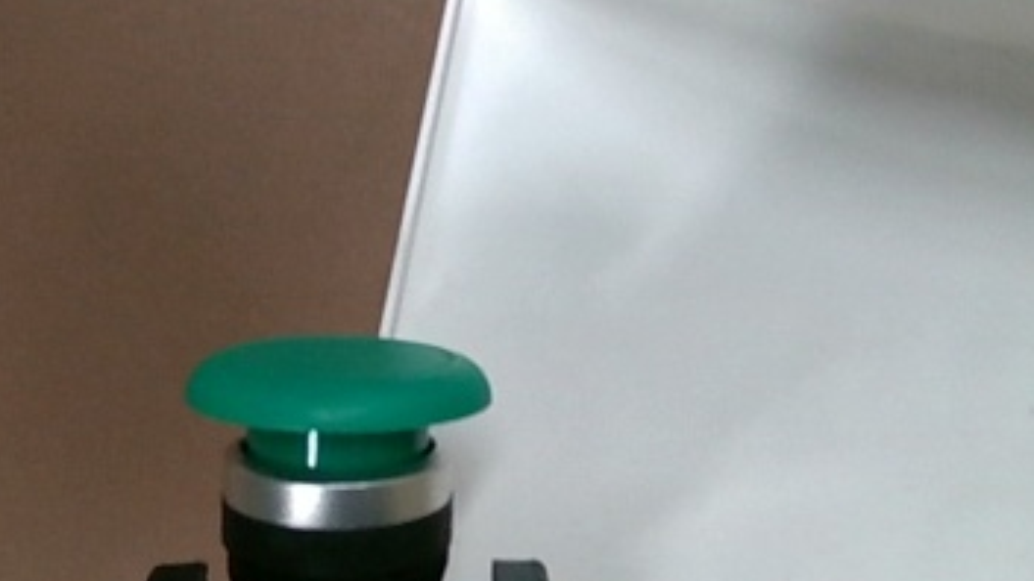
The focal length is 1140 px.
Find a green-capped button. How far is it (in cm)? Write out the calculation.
Pixel: (333, 406)
Endpoints: (195, 407), (483, 407)
Apparent span = 483 - 195 = 288 px
Actual span: about 3.5 cm
Depth = focal length * actual span / apparent span = 1140 * 3.5 / 288 = 13.9 cm
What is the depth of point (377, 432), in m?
0.14
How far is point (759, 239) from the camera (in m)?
0.21
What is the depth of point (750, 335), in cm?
21.8
